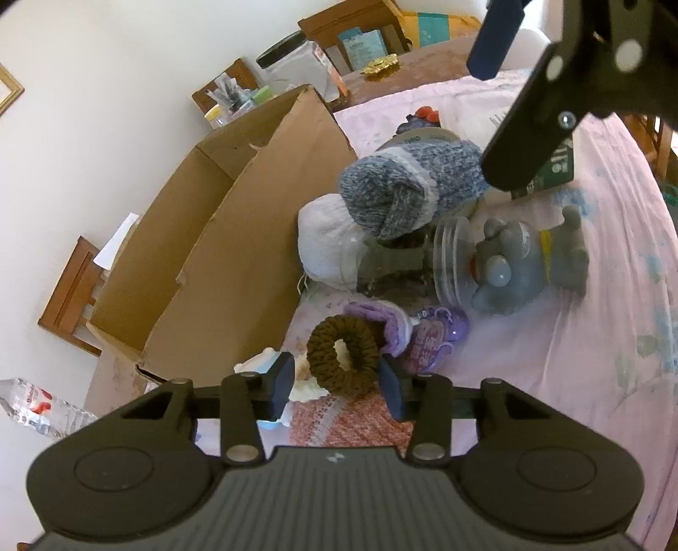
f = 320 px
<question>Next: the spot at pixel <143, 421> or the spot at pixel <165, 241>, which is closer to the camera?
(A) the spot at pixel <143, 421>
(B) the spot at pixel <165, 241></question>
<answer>A</answer>
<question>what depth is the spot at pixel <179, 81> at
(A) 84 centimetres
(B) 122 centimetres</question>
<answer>B</answer>
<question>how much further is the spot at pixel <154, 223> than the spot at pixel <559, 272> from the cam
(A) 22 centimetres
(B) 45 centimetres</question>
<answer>A</answer>
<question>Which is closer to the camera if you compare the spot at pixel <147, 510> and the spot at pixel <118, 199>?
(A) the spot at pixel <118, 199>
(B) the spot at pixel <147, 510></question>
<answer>B</answer>
